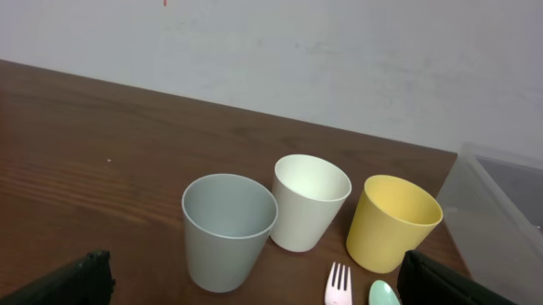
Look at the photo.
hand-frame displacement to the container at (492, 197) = 256 mm right, 103 mm down and 198 mm forward
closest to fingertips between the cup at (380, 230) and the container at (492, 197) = The cup
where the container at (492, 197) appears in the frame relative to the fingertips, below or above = Above
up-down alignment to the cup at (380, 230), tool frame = 112 mm down
